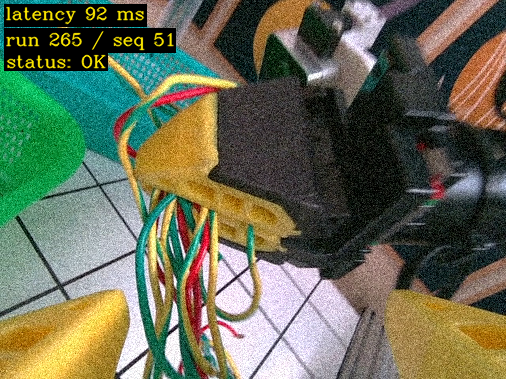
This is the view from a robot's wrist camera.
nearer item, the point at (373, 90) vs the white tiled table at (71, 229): The point at (373, 90).
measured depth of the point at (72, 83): 32.8 cm.
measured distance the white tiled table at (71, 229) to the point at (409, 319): 35.3 cm.
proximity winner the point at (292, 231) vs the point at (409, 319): The point at (409, 319).
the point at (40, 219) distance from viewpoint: 32.6 cm.
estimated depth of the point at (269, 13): 60.0 cm.
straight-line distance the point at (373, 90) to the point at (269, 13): 57.4 cm.
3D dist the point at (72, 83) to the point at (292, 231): 32.4 cm.
